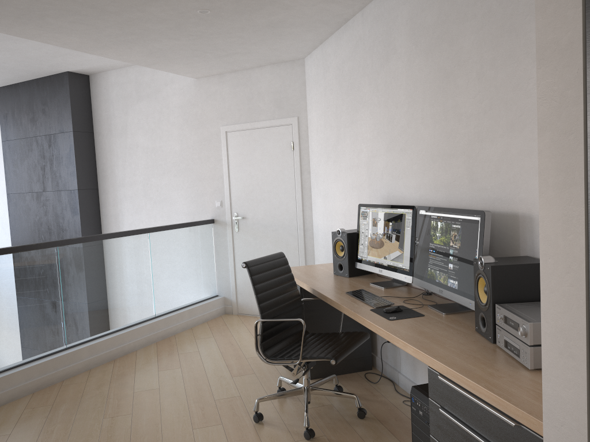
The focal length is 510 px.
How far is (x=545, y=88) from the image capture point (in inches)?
52.0

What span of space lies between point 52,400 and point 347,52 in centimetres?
342

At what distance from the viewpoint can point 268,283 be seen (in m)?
3.20

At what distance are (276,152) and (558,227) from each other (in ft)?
13.8

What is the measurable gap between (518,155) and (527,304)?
683 millimetres

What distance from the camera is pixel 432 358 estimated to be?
1976 mm

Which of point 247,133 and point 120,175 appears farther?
point 120,175

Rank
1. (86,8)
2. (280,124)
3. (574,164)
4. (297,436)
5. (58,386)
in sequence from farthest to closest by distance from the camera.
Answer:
(280,124) > (58,386) > (86,8) > (297,436) > (574,164)

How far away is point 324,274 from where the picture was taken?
12.7 feet

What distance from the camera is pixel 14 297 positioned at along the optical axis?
12.5 feet

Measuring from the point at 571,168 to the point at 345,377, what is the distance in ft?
9.34

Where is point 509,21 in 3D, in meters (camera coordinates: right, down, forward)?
(0.96, -0.89, 2.29)

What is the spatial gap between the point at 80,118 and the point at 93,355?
3447 mm

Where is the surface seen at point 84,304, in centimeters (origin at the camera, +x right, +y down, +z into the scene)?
(-178, 71, 434)

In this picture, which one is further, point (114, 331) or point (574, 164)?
point (114, 331)

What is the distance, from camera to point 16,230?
7.14m

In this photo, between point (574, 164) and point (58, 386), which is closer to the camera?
point (574, 164)

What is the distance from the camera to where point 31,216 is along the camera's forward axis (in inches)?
274

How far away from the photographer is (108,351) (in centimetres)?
442

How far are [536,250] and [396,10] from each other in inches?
72.8

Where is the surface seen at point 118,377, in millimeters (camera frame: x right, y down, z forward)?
(-1396, 1237, 4039)

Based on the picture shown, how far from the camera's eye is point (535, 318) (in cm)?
183

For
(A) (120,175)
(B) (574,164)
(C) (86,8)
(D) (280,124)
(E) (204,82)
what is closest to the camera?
(B) (574,164)
